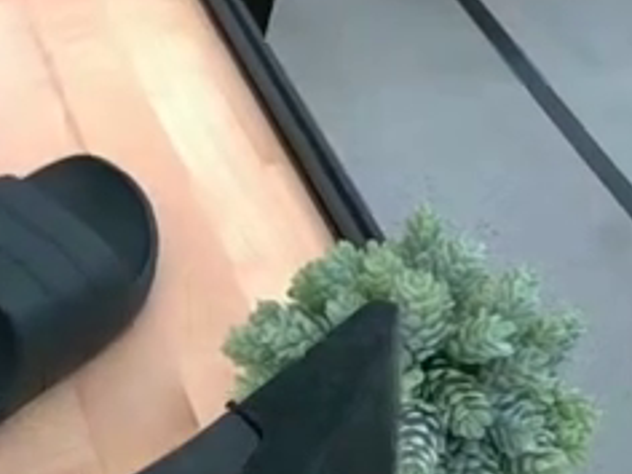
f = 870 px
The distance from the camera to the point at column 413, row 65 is 2.091 meters.
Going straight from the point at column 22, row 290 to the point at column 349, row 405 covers 0.346 meters.
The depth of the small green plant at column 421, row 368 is 0.323 meters.
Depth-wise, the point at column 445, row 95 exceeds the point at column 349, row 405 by 1.959 meters.
